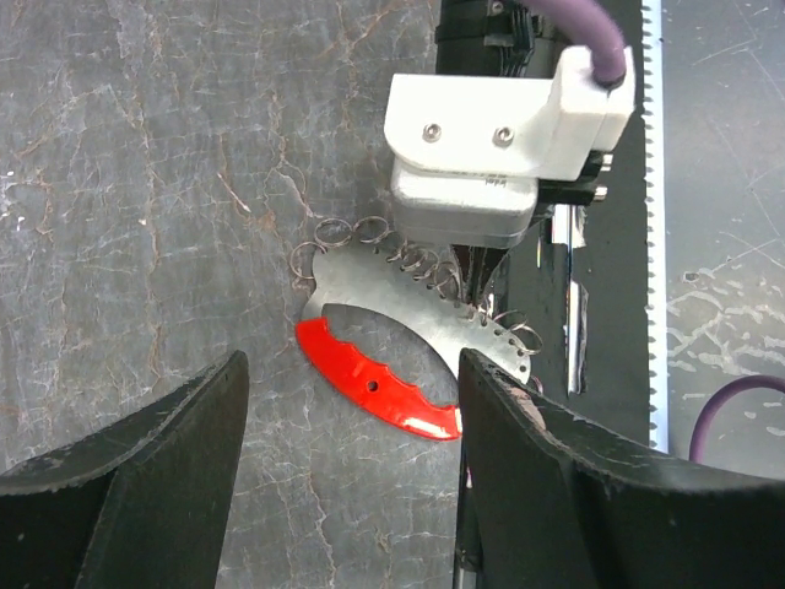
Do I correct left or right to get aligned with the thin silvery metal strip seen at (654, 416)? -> right
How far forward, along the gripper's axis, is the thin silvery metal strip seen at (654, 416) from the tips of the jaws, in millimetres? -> approx. 71 millimetres
